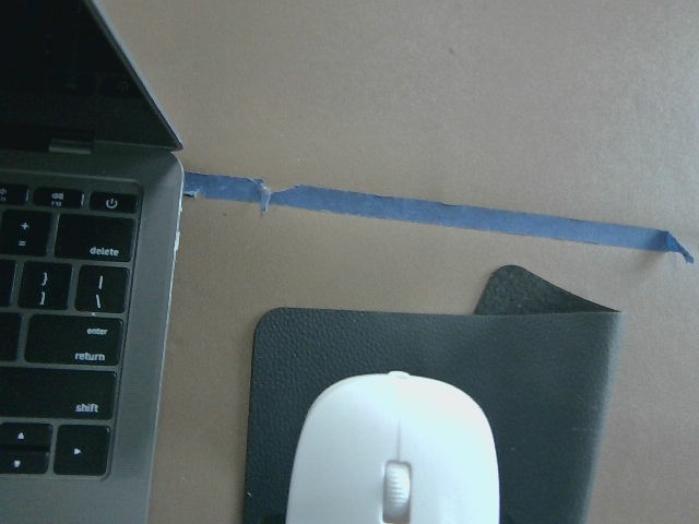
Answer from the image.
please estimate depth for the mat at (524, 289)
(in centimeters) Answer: Depth: 21.4 centimeters.
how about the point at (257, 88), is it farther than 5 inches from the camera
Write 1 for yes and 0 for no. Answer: 1
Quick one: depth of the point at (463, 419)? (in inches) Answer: 5.3 inches from the camera.
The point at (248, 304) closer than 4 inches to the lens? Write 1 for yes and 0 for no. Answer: 0
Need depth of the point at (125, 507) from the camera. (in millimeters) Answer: It's about 175 millimeters away.
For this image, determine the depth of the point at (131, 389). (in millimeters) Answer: Depth: 180 millimeters.
